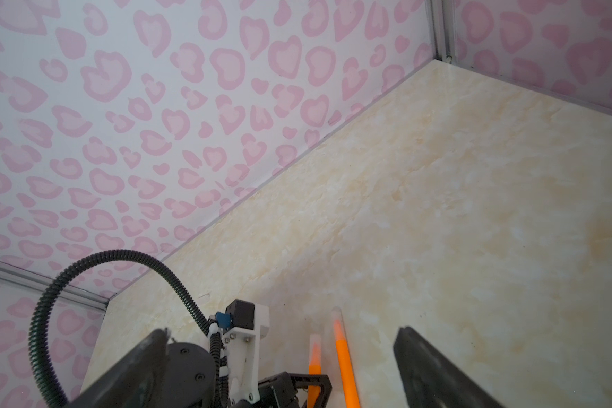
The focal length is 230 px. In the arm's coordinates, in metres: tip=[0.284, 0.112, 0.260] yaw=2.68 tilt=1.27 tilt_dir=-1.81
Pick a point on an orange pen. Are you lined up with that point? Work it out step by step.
Orange pen: pixel (336, 318)
Going straight down, the gripper lands at: (410, 396)
Offset right in the picture: about -0.068 m
Offset up in the picture: about 0.087 m
Picture right, in the arm's axes = (cos(yaw), sin(yaw)) = (cos(2.68), sin(2.68)) = (-0.895, 0.445)
Picture up, in the arm's axes = (-sin(yaw), cos(yaw)) = (-0.445, -0.895)
Move = offset right * picture right + offset up * picture up = -0.068 * (-0.895, 0.445) + 0.087 * (-0.445, -0.895) = (0.022, -0.108) m
Goal = tip + move = (0.284, 0.112) + (0.022, -0.108) = (0.306, 0.004) m
Length of the move = sqrt(0.022^2 + (-0.108)^2) = 0.110 m
Lined up (within 0.02 m)? 0.110 >= 0.02, so no
